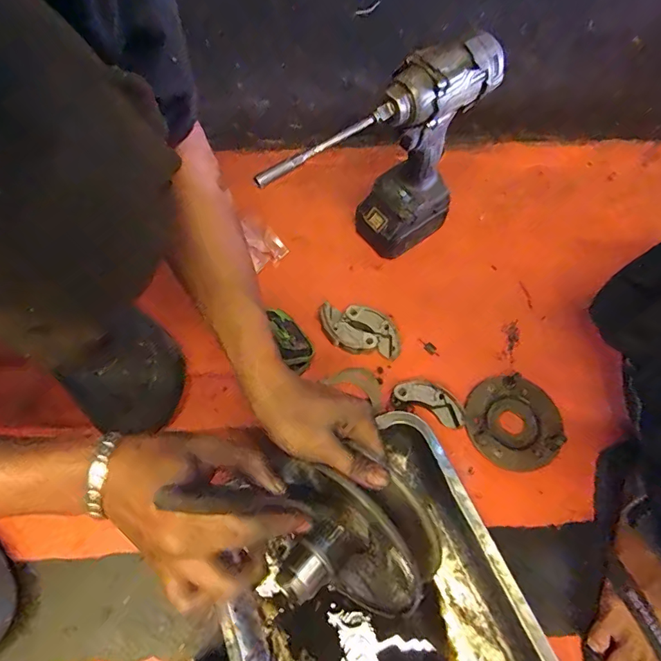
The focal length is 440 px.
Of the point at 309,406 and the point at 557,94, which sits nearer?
the point at 309,406

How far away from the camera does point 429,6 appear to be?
1.645 feet

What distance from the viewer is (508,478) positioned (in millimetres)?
478

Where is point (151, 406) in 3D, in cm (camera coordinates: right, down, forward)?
(-19.7, 8.3, 48.4)

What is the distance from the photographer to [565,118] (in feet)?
2.116

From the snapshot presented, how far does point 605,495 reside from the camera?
44.7 cm

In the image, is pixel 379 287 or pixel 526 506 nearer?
pixel 526 506

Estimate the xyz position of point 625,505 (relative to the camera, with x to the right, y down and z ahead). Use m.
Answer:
(0.287, 0.170, 0.427)

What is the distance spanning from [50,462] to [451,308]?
1.529ft

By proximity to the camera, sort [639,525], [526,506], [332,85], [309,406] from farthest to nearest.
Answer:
[332,85], [526,506], [639,525], [309,406]

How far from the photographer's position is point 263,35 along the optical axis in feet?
1.765

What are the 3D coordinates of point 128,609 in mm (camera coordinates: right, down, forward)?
(-197, 271, 427)

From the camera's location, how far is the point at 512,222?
63.7cm

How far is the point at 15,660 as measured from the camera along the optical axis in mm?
398

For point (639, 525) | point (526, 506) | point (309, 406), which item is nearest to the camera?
point (309, 406)

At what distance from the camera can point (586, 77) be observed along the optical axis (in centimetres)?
59.1

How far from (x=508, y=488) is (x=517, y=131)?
21.38 inches

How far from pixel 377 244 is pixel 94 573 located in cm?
50.0

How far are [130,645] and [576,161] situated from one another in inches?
33.84

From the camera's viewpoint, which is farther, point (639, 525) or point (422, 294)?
point (422, 294)

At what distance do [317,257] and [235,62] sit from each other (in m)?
0.271

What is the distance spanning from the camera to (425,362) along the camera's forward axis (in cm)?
54.8

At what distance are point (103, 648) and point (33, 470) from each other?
0.820 feet
